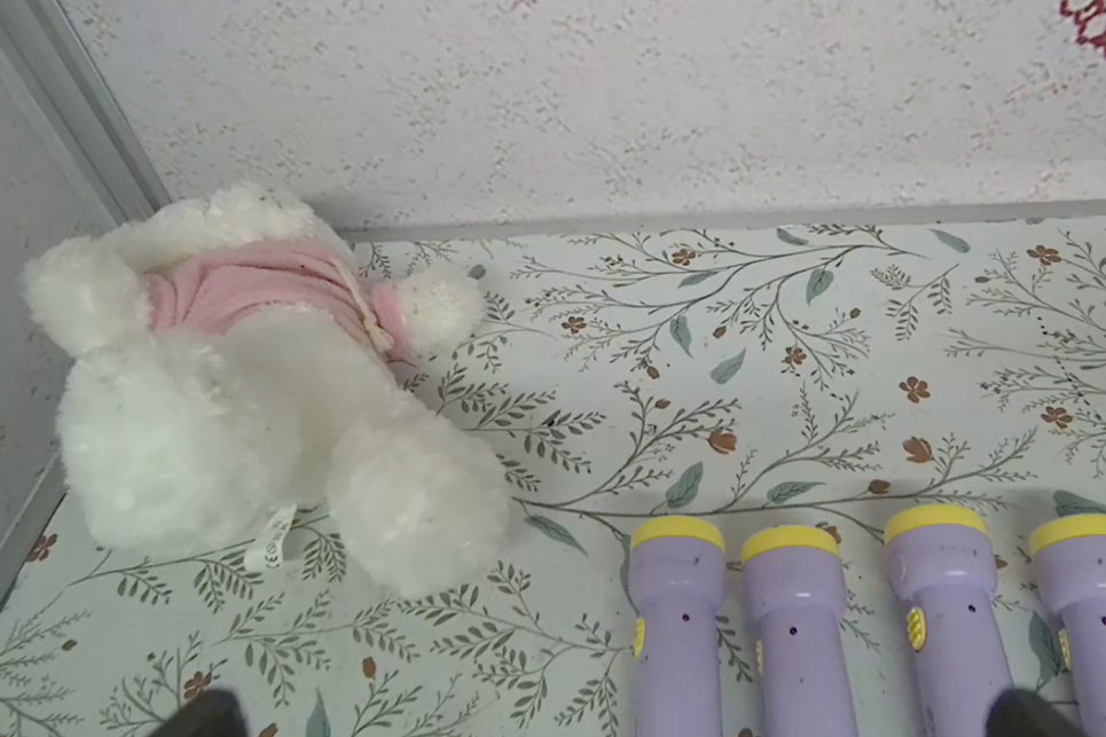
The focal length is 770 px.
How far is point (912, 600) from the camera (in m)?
0.34
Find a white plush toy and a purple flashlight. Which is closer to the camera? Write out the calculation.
White plush toy: pixel (238, 410), depth ~ 27.8 cm
Purple flashlight: pixel (789, 559), depth ~ 34.0 cm
Compare the depths: 27.8 < 34.0
Closer to the camera: white plush toy
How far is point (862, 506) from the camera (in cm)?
40.0
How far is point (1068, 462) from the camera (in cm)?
40.6
